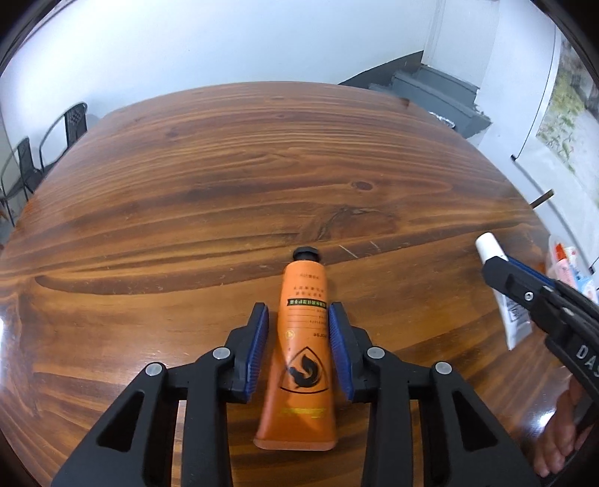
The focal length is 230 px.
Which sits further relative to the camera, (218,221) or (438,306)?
(218,221)

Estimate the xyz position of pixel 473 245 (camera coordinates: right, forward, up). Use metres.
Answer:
(0.181, 0.183, 0.005)

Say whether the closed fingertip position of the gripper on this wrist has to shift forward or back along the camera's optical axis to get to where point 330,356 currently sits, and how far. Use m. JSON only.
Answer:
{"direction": "back", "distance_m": 0.028}

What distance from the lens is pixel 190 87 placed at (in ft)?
4.049

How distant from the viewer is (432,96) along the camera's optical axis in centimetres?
109.9

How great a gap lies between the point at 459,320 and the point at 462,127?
56.01 inches

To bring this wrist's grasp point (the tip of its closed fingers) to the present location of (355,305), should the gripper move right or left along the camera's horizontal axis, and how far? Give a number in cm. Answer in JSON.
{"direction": "right", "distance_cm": 3.8}

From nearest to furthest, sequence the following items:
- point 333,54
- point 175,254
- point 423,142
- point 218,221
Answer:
point 175,254 < point 218,221 < point 423,142 < point 333,54

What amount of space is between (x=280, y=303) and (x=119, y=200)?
20.2 centimetres

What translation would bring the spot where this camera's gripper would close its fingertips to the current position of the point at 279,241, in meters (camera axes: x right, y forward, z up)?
(-0.012, 0.035, 0.041)

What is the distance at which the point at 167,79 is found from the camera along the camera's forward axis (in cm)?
111.6

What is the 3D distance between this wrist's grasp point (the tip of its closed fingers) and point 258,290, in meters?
0.026

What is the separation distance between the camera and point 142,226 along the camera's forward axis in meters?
0.164

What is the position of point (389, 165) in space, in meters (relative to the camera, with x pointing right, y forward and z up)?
(0.116, 0.253, 0.105)

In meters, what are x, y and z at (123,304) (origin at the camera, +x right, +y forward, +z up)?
(-0.118, 0.122, -0.037)

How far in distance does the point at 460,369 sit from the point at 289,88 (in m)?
0.598

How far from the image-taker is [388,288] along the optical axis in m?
0.148

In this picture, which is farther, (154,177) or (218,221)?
(154,177)

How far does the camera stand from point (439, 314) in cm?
13.7

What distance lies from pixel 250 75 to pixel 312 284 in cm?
176.2

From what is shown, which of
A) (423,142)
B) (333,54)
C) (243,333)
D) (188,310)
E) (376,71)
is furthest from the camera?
(376,71)

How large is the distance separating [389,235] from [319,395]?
0.136 meters

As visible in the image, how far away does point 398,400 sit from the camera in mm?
53

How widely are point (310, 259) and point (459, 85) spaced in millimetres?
1880

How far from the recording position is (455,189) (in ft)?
0.801

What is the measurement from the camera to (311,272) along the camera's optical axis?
0.126 meters

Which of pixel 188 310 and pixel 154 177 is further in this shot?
pixel 154 177
